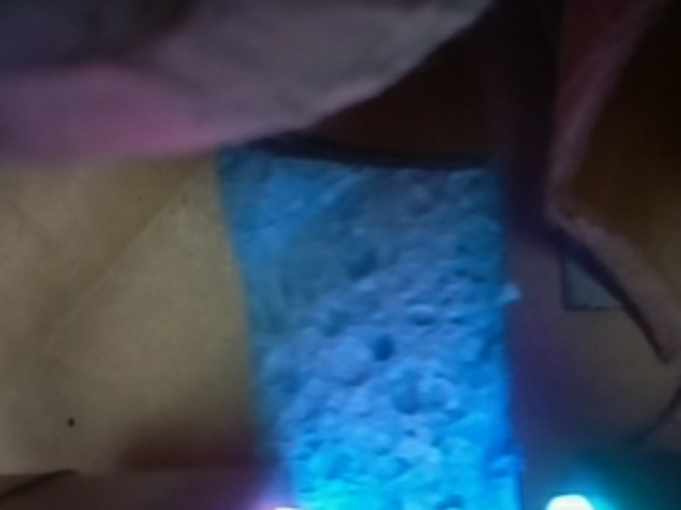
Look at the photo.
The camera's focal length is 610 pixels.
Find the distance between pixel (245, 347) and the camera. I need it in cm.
~7.6 cm
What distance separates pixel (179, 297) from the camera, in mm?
~77 mm
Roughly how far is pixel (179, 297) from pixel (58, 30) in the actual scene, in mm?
~33 mm
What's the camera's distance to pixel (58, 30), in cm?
~7.2 cm
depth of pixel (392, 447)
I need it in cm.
~7.1 cm
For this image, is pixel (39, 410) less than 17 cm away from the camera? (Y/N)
Y
